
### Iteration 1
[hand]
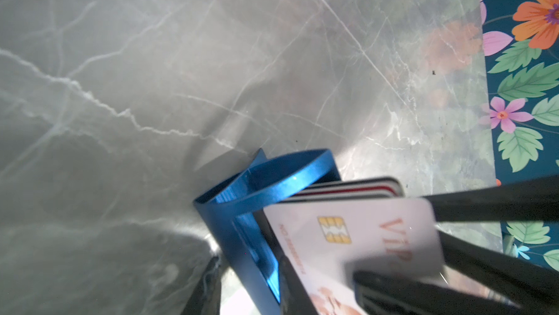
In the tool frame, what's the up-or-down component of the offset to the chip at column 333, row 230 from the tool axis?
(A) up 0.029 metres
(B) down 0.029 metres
A

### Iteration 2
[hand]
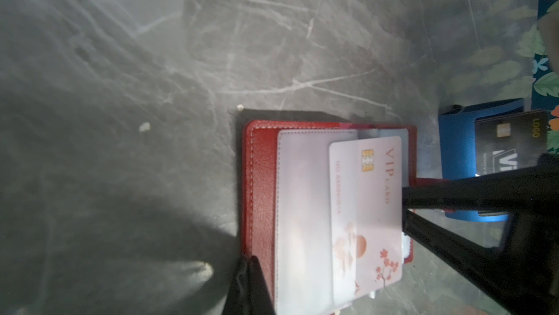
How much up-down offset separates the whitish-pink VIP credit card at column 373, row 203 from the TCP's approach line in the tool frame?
up 0.006 metres
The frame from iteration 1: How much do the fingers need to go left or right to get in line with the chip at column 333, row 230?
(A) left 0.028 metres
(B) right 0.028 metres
B

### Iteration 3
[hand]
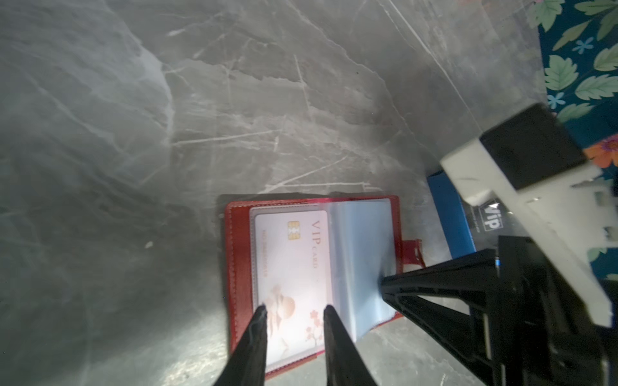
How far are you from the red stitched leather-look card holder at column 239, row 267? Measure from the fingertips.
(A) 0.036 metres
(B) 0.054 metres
B

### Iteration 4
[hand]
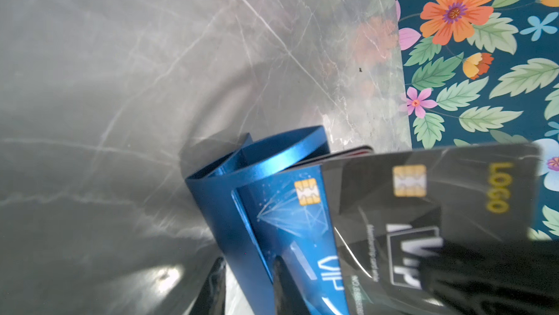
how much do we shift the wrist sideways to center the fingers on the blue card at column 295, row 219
right 0.016 metres
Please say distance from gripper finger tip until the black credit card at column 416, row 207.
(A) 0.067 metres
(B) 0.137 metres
A
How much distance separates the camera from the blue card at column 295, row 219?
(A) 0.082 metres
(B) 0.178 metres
A

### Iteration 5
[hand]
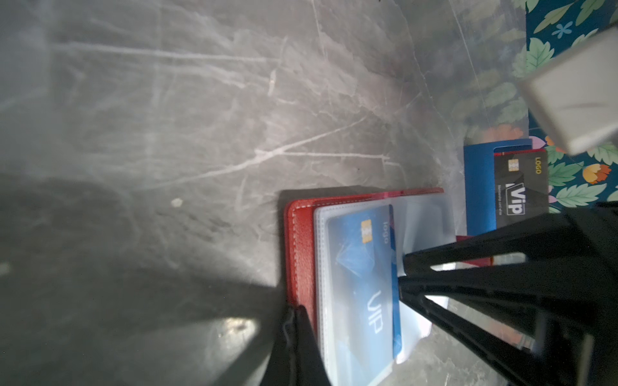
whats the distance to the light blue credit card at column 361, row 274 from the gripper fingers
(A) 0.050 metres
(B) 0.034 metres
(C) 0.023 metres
B

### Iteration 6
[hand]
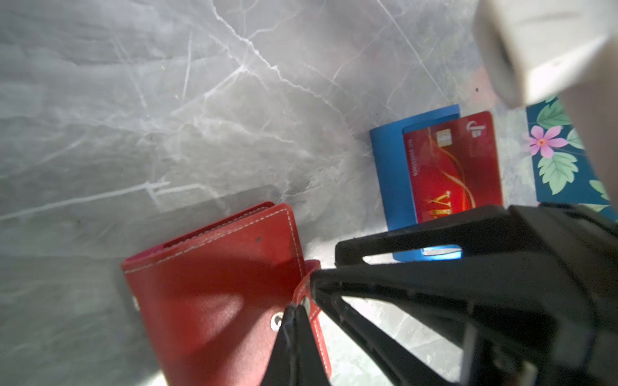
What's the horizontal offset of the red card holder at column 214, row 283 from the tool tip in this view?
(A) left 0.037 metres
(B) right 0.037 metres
A
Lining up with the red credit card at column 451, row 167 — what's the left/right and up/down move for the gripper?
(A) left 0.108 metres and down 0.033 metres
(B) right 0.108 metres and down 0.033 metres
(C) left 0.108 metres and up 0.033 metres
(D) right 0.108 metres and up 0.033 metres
D
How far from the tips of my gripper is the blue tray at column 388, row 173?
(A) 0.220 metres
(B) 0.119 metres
B
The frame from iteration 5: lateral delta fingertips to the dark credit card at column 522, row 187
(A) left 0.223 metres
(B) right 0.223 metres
B
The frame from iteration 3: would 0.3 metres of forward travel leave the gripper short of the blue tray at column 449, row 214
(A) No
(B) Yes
A
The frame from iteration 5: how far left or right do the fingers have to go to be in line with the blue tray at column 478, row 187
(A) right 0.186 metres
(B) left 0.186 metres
A
